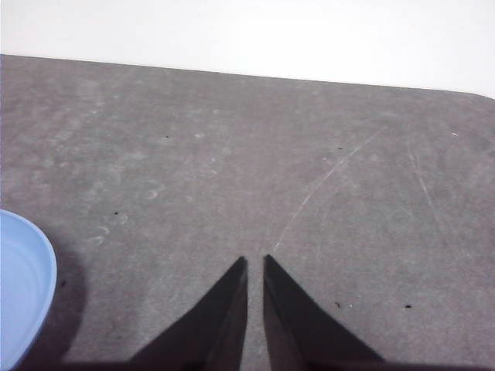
Taking the blue plate @ (x=28, y=262) as reference, the long pale scratch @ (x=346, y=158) appears on the right side in the photo.
Pushing the long pale scratch to the blue plate @ (x=28, y=262) moves it, in depth from the camera, closer
In this shot, the vertical image direction of the blue plate @ (x=28, y=262) with respect to the long pale scratch is down.
